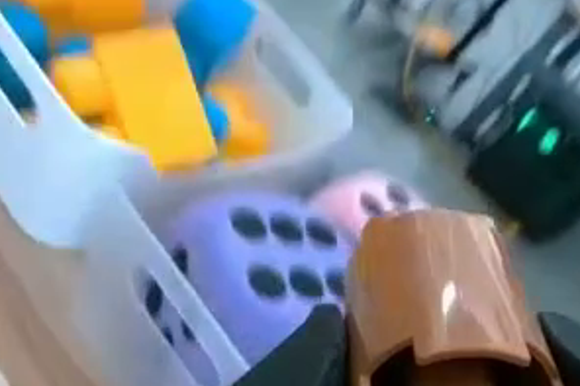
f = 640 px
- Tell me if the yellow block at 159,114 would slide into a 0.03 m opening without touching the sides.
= no
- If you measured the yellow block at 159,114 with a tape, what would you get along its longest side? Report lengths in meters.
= 0.065
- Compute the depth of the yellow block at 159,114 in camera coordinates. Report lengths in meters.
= 0.289
